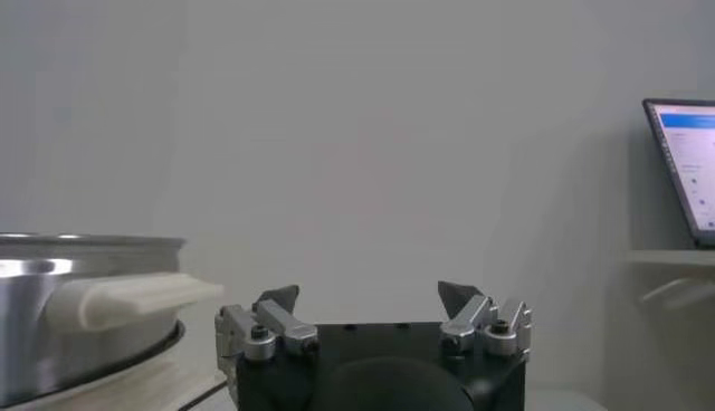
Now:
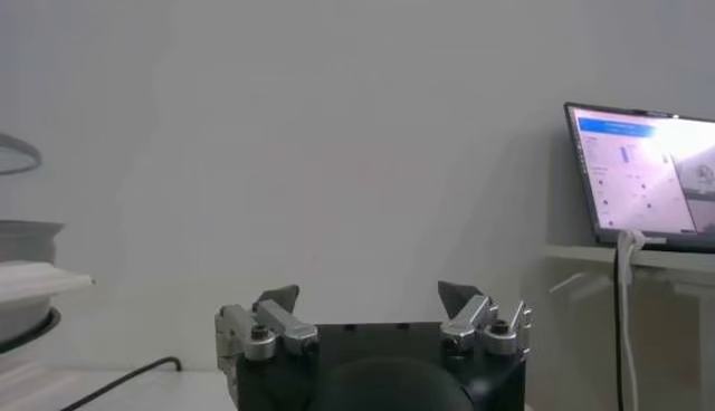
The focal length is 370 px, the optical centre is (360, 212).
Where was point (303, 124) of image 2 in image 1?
[370, 138]
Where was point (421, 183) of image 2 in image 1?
[492, 191]
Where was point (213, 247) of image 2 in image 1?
[290, 261]
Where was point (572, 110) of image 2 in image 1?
[652, 106]
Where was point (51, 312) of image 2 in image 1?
[178, 324]
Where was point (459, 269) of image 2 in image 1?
[536, 278]
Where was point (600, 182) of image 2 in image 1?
[693, 181]
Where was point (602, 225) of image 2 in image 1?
[701, 226]
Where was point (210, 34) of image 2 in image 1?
[281, 59]
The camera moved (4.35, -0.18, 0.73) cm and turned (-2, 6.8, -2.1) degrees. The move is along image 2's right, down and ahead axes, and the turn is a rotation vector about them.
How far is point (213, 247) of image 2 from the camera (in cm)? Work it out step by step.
Match in image 1: (290, 261)
Lens distortion: small
With the camera's turn undone = (290, 261) rotated by (2, -6.8, 2.1) degrees = (242, 246)
Disparity in x = 242 - 213 = 29 px
Pixels from centre = 242 - 360 = -118 px
Depth = (focal length × move right - pixels from centre × move ahead) / disparity = (370 × 4.35 - (-118) × 0.73) / 29 = (1609.5 - (-86.14)) / 29 = 1695.64 / 29 = 58.5 cm
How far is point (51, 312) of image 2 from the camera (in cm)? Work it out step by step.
Match in image 1: (178, 324)
Lens distortion: small
With the camera's turn undone = (178, 324) rotated by (2, -6.8, 2.1) degrees = (118, 309)
Disparity in x = 118 - 51 = 67 px
Pixels from centre = 118 - 360 = -242 px
Depth = (focal length × move right - pixels from centre × move ahead) / disparity = (370 × 4.35 - (-242) × 0.73) / 67 = (1609.5 - (-176.66)) / 67 = 1786.16 / 67 = 26.7 cm
